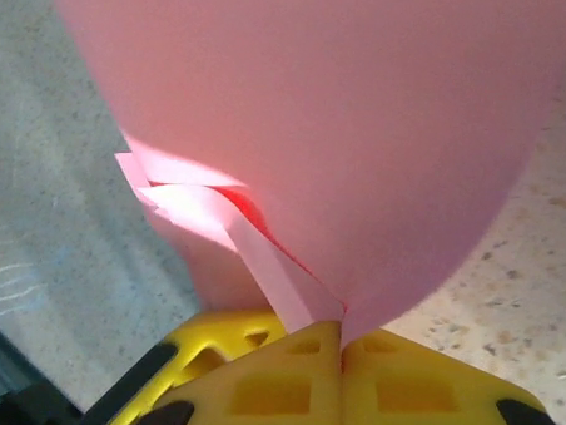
How far would my fingertips travel in a straight line to get to the pink paper seen at x=336, y=34?
Answer:
7.5 cm
